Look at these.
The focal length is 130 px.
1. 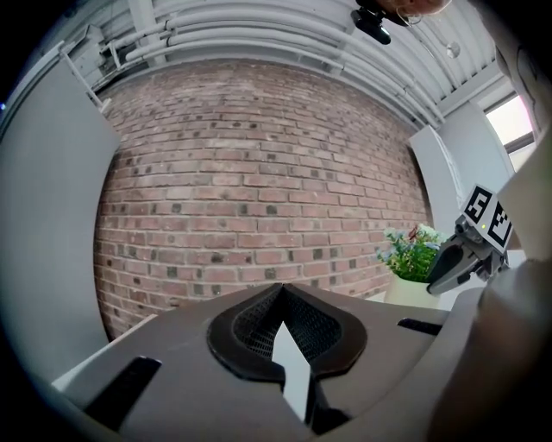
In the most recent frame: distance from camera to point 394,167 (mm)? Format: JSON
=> {"estimate_mm": 713}
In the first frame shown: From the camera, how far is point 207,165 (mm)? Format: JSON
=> {"estimate_mm": 457}
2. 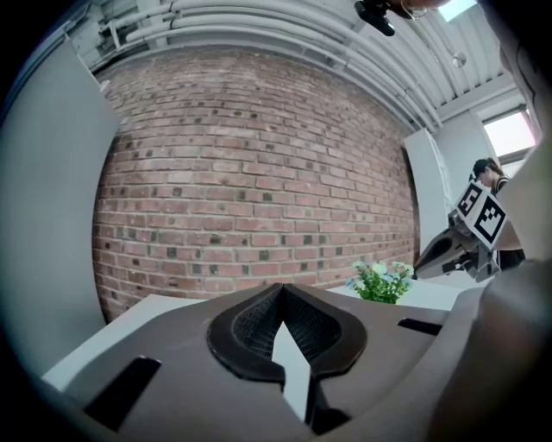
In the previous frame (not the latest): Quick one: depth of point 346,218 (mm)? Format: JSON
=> {"estimate_mm": 547}
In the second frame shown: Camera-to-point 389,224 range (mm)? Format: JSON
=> {"estimate_mm": 733}
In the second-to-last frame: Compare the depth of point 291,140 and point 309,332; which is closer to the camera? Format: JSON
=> {"estimate": "point 309,332"}
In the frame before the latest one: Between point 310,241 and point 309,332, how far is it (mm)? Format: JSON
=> {"estimate_mm": 441}
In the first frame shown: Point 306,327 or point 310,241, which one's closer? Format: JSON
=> {"estimate": "point 306,327"}
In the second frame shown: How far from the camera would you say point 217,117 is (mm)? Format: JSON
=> {"estimate_mm": 476}
